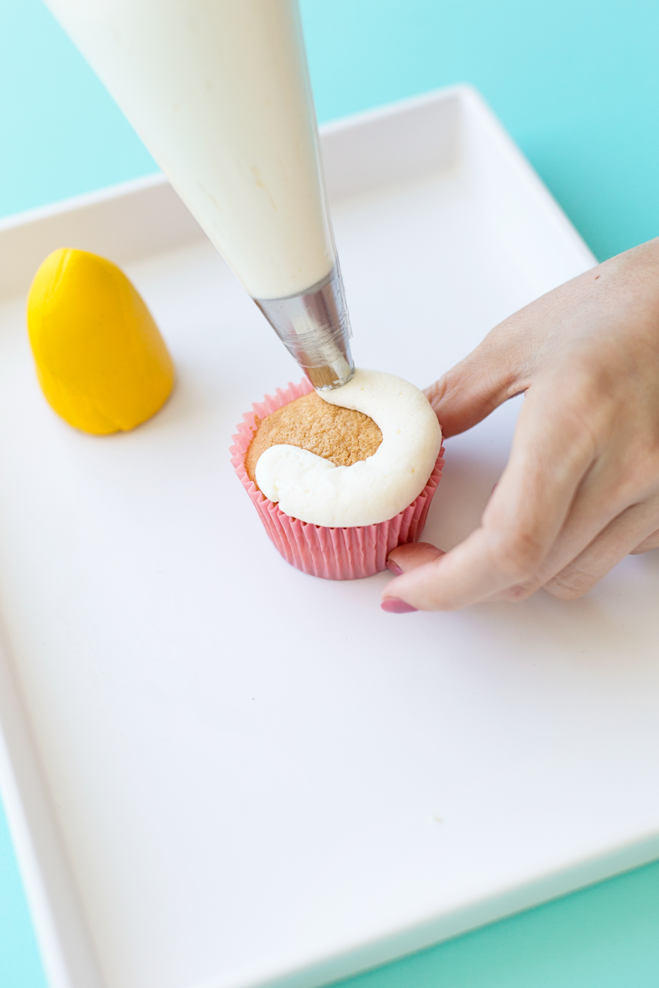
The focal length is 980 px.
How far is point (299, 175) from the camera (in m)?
0.236
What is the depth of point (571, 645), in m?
0.332
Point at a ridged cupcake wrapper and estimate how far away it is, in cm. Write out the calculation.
Pixel: (321, 538)
Edge pixels: (234, 439), (386, 558)
Size in pixels = √((386 - 234)² + (558 - 439)²) = 193 px
Real size ≈ 6.6 cm
Depth = focal length · real size / size in pixels = 980 · 6.6 / 193 = 33.5 cm
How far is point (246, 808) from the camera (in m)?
0.313
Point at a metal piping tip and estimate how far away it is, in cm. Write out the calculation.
Pixel: (315, 330)
Edge pixels: (301, 292), (336, 386)
Size in pixels = √((336 - 301)² + (386 - 292)²) = 100 px
Real size ≈ 2.9 cm
Depth = focal length · real size / size in pixels = 980 · 2.9 / 100 = 28.4 cm
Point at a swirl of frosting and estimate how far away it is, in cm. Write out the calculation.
Pixel: (363, 477)
Edge pixels: (284, 511), (432, 410)
Size in pixels = √((432 - 284)² + (511 - 410)²) = 179 px
Real size ≈ 5.8 cm
Depth = focal length · real size / size in pixels = 980 · 5.8 / 179 = 31.8 cm
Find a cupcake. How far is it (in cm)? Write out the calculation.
Pixel: (342, 470)
Edge pixels: (265, 523), (433, 411)
Size in pixels = √((433 - 265)² + (523 - 411)²) = 202 px
Real size ≈ 6.7 cm
Depth = focal length · real size / size in pixels = 980 · 6.7 / 202 = 32.5 cm
